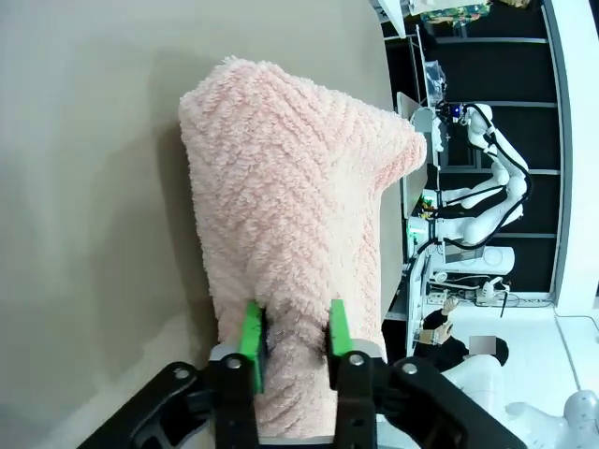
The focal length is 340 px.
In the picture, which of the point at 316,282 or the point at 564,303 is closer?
the point at 316,282

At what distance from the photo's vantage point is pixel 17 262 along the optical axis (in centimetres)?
8.6

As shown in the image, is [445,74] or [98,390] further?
[445,74]

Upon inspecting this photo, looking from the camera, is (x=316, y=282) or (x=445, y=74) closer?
(x=316, y=282)

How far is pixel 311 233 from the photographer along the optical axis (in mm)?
137

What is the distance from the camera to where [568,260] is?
130.41 inches

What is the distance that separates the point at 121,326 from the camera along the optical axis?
0.416 ft

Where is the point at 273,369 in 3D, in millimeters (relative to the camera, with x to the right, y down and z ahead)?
(-11, 62, 141)

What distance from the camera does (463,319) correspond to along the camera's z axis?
386.6 centimetres

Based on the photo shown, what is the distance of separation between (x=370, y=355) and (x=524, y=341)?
427.2cm

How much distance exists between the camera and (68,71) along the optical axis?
0.098 meters

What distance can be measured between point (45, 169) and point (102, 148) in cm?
2.7

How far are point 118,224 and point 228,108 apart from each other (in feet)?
0.215

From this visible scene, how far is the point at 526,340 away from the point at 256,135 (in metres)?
4.345

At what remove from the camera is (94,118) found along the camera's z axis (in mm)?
113

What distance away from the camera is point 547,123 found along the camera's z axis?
3.288 m

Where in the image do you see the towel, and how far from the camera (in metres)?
(291, 187), 0.132 metres

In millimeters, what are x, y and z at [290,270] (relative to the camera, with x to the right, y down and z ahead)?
(-3, 16, 136)
